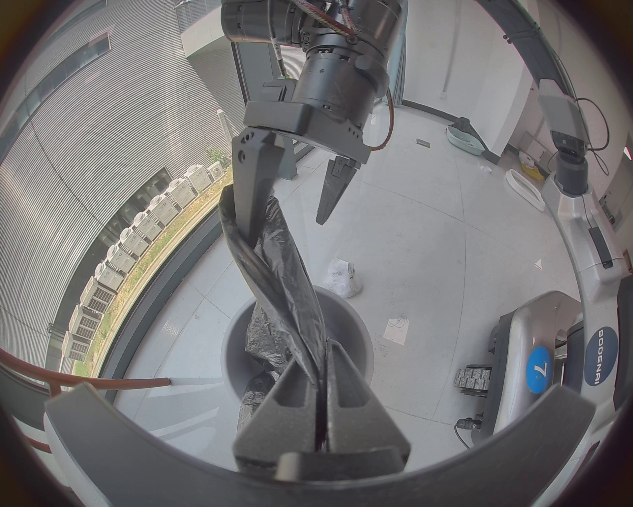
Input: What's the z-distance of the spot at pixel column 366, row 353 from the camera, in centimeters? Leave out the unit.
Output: 20.2
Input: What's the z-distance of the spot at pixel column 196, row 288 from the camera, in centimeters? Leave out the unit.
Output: 52.3
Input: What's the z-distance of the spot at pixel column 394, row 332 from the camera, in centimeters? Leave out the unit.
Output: 43.6
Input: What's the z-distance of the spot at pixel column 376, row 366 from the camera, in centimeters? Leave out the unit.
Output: 39.1
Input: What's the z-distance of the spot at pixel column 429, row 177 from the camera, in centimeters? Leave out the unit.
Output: 82.1
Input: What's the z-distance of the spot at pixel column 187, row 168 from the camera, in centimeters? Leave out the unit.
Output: 50.3
